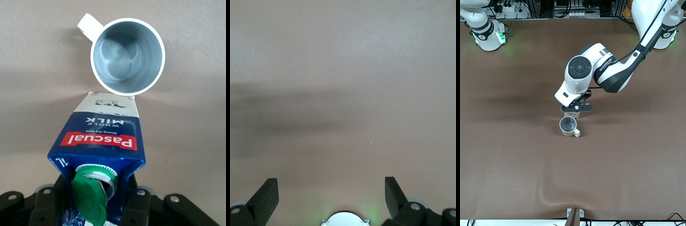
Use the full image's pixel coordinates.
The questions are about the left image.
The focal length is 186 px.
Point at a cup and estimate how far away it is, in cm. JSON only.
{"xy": [127, 56], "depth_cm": 28.7}
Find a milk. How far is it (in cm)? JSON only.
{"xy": [99, 139], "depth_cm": 14.2}
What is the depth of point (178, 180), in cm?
36.4
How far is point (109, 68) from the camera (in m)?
0.290
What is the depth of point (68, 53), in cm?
28.4
